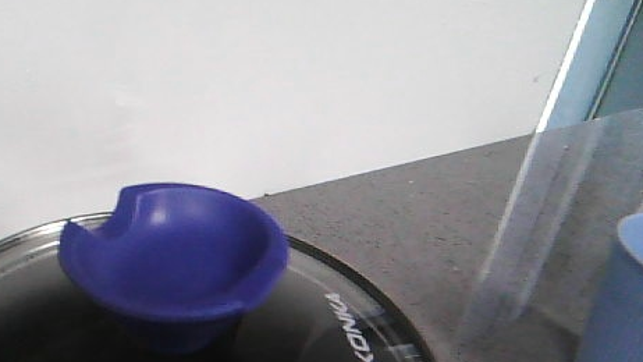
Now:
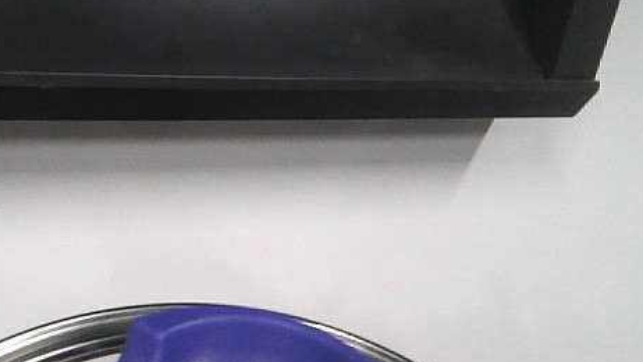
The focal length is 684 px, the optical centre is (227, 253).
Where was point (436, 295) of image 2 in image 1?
[243, 10]
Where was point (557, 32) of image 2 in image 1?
out of view
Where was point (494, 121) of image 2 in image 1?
out of view
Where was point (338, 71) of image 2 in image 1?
out of view
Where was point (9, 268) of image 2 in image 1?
out of view
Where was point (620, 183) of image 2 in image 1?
out of view
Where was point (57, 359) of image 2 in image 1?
moved
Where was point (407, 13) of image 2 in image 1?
out of view
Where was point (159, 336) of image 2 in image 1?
moved
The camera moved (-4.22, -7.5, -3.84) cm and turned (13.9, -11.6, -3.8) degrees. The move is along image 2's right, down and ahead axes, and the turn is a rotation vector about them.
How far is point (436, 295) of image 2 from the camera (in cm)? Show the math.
Same point in image 1: (243, 10)
Lens distortion: small
Without the rotation = (243, 10) rotated by (-13.9, 11.6, 3.8) degrees = (390, 188)
Shift in y = 188 - 295 = -107 px
Pixels from centre = 188 - 253 = -65 px
Depth = (focal length * move down - pixels from centre * move ahead) / shift = (684 * (-7.5) - (-65) * (-3.84)) / (-107) = (-5130 - 249.6) / (-107) = -5379.6 / (-107) = 50.3 cm
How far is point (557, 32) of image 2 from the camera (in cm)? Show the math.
Same point in image 1: out of view, so can't triangulate
Depth by eye ≈ 39.0 cm
